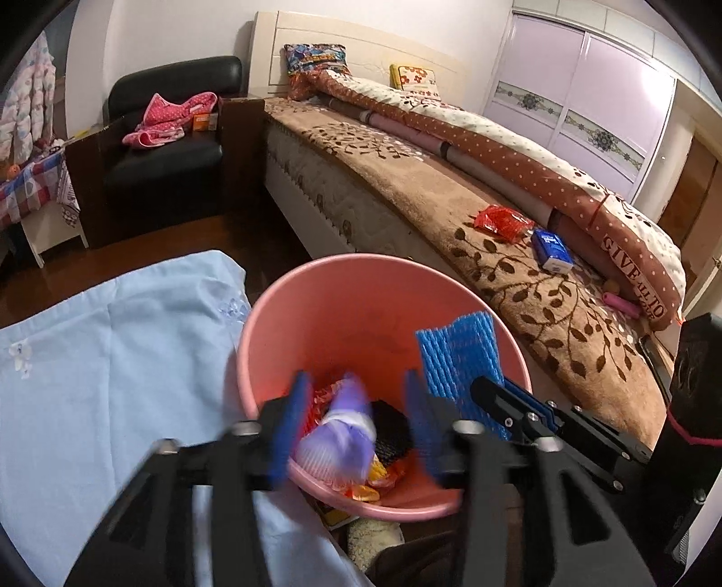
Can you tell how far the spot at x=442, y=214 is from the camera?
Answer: 42.6 cm
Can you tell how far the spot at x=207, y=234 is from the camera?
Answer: 104.7 cm
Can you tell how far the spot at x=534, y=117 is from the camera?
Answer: 179.0 cm
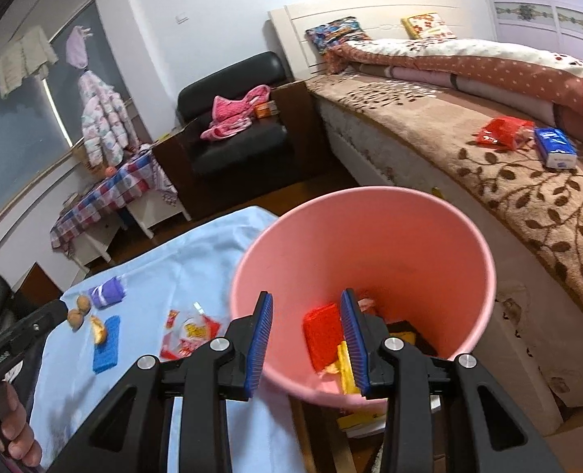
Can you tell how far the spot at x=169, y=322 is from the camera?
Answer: 22.6 cm
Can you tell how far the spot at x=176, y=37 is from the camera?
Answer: 131.0 cm
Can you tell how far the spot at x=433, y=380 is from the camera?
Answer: 6.0 cm
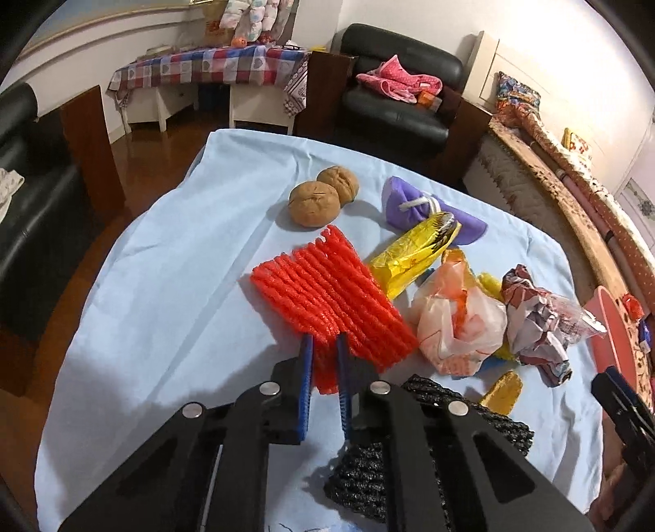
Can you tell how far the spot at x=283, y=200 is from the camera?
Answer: 20.2 cm
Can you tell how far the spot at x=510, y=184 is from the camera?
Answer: 78.3 cm
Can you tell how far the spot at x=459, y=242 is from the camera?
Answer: 20.1 cm
